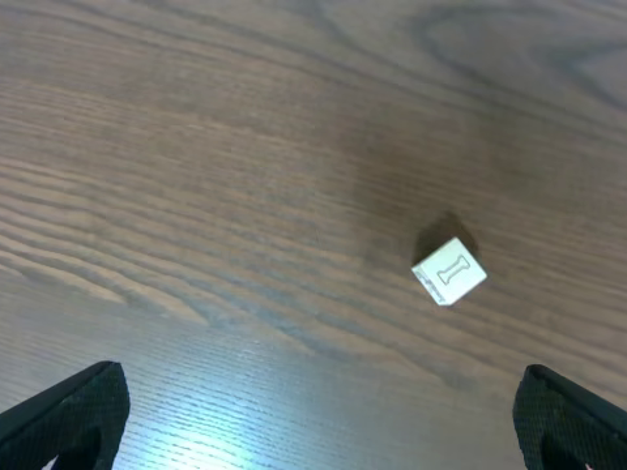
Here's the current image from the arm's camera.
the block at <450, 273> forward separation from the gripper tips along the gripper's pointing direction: 15.1 cm.
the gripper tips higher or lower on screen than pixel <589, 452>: Higher.
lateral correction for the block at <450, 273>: Right.
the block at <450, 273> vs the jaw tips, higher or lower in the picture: Higher.
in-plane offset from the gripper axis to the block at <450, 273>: Right by 8.0 cm, down by 6.2 cm.
